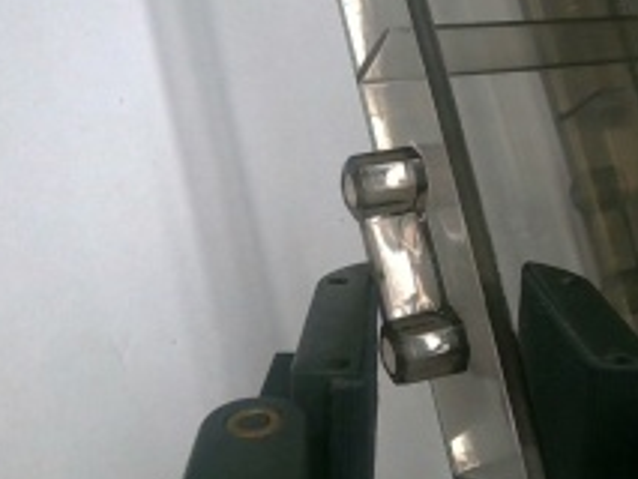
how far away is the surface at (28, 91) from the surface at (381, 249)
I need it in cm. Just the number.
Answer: 9.7
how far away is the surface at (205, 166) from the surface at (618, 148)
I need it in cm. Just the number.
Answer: 9.6
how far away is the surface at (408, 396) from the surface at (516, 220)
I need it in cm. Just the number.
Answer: 5.3
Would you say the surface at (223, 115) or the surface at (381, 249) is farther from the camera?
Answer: surface at (223, 115)
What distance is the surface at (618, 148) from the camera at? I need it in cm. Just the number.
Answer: 14.8
